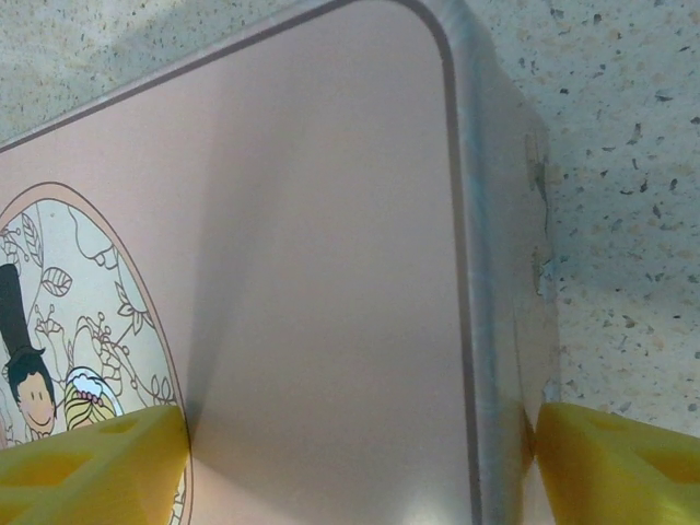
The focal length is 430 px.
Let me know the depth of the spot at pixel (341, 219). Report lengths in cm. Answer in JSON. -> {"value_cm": 6.6}
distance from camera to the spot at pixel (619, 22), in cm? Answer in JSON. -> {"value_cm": 11.4}
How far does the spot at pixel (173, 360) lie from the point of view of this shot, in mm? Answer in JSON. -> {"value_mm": 93}
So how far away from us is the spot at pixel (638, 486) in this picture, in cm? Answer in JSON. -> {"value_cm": 6.1}
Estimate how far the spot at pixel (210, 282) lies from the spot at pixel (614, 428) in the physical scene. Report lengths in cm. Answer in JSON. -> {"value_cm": 7.9}
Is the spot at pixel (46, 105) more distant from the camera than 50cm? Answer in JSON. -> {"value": false}
